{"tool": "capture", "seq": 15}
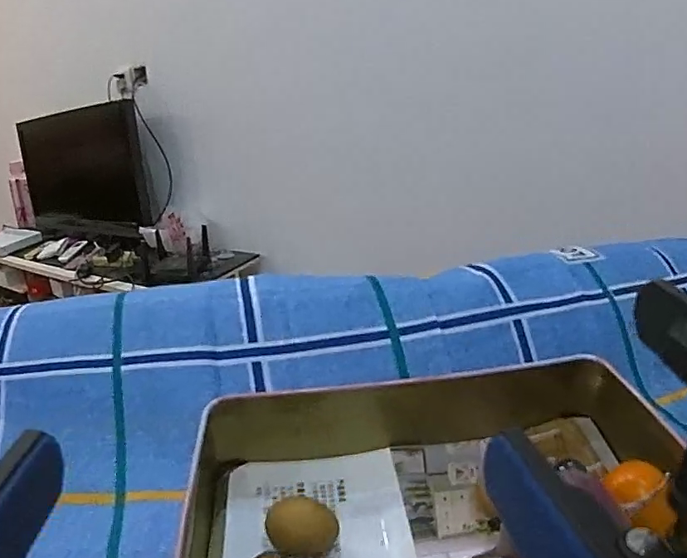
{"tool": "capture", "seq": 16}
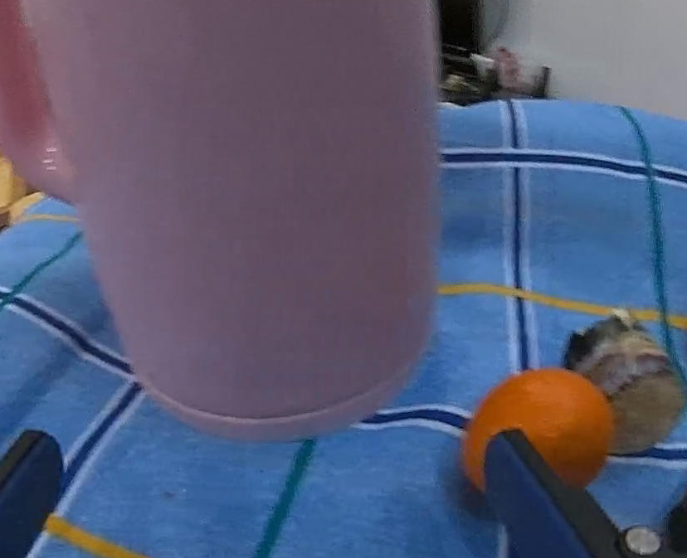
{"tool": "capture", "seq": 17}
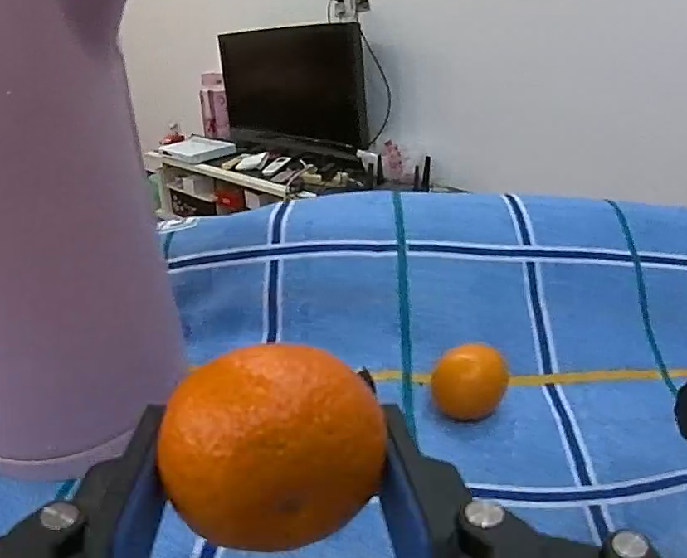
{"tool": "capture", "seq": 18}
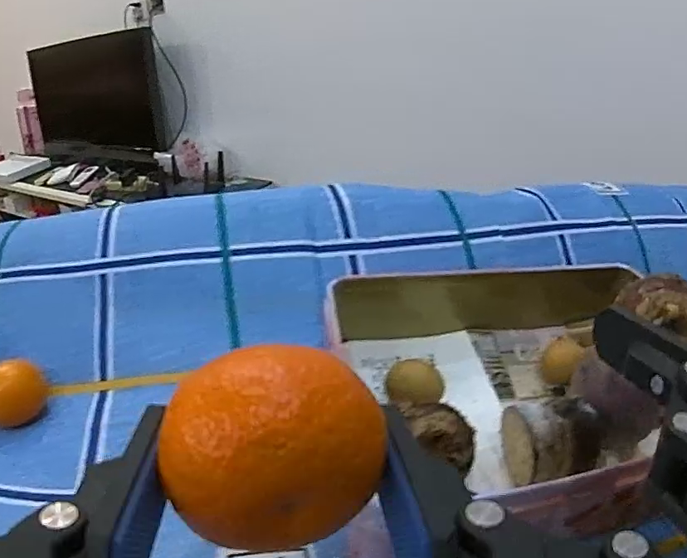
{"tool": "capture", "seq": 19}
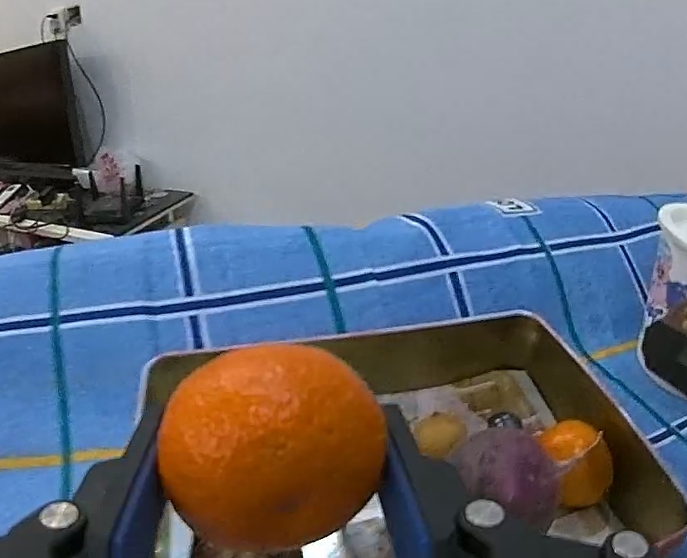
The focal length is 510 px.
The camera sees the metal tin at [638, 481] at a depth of 179 millimeters.
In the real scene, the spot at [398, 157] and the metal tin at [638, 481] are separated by 1179 millimeters, point to point.
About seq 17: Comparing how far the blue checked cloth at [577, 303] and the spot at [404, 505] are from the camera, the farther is the blue checked cloth at [577, 303].
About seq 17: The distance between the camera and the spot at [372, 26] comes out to 1650 millimeters.
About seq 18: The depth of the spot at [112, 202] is 1459 millimeters.
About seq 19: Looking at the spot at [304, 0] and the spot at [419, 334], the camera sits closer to the spot at [419, 334].
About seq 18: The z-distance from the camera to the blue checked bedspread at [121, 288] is 292 millimeters.
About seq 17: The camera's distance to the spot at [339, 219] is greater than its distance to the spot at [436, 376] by 87 millimeters.
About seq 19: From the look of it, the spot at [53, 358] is 241 millimeters from the camera.
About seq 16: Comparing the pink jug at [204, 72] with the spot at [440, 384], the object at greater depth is the spot at [440, 384].
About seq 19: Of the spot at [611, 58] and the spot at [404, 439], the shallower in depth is the spot at [404, 439].
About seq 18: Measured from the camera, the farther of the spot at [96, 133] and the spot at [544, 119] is the spot at [96, 133].
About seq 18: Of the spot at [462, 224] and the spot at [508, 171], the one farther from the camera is the spot at [508, 171].
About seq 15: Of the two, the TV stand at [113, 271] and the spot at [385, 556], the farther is the TV stand at [113, 271].
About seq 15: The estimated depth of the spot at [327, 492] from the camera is 226 millimeters.
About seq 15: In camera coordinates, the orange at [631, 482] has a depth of 173 millimeters.
